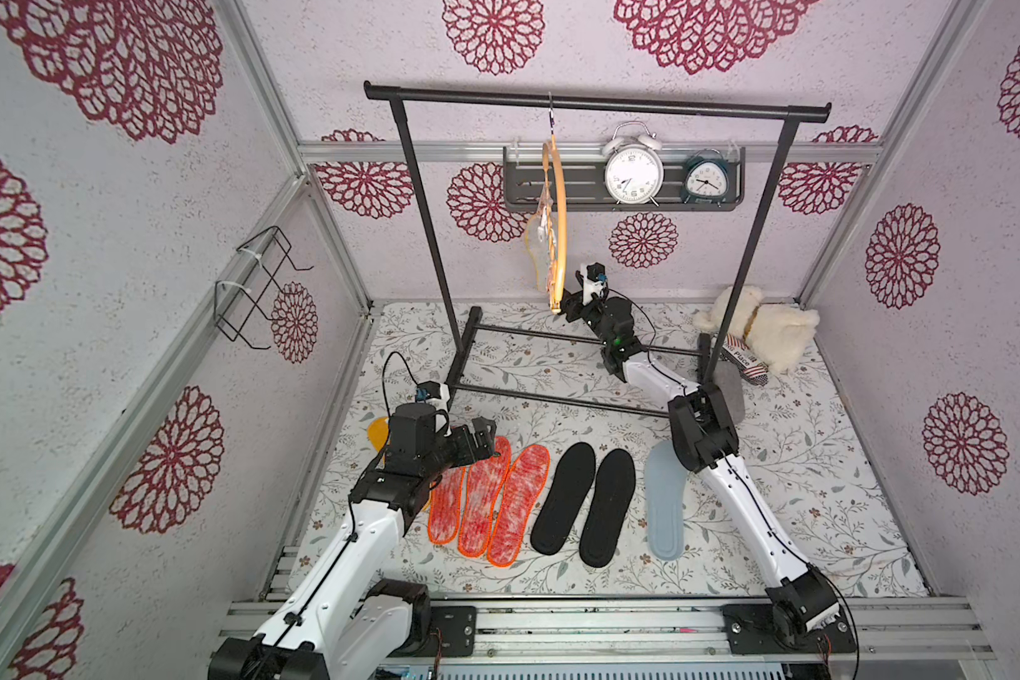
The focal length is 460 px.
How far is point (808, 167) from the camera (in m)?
0.998
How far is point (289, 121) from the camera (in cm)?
89.4
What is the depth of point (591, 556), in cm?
81.9
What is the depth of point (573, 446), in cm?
97.1
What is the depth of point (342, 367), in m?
1.167
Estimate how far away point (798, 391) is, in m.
1.062
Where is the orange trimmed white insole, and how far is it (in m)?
(522, 484), 0.914 m
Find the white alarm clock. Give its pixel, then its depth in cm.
(633, 174), 88.8 cm
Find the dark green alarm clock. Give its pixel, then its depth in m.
(707, 177), 0.917 m
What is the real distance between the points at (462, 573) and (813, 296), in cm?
108.2
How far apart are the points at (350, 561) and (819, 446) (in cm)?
90.0
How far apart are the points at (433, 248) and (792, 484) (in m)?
0.831
